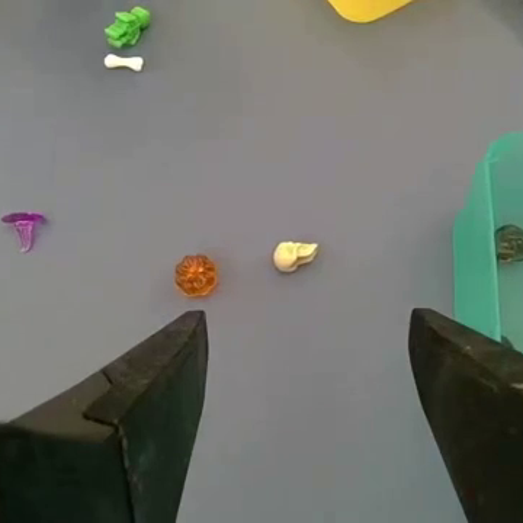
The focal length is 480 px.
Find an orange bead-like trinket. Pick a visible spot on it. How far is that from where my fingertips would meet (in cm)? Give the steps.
Where the fingertips would meet: pixel (309, 339), depth ≈ 10.9 cm
Orange bead-like trinket: pixel (196, 269), depth ≈ 25.8 cm
Forward = object depth − fingertip depth = 25.8 − 10.9 = 14.9 cm
Right of the fingertips ≈ -4.7 cm
Down from the fingertips ≈ -1.3 cm
Distance = √(forward² + right² + down²) = √(14.9² + (-4.7)² + (-1.3)²) = 15.7 cm
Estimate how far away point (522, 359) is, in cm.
7.9
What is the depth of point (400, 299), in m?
0.257
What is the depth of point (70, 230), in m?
0.279
